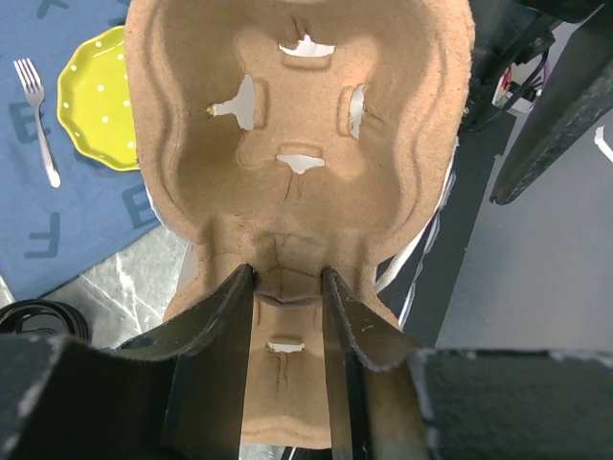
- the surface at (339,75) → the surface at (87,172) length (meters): 0.43
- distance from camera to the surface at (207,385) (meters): 0.08
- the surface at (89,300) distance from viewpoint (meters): 0.45
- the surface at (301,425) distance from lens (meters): 0.18
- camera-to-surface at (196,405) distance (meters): 0.07
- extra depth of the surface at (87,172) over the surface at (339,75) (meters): 0.32
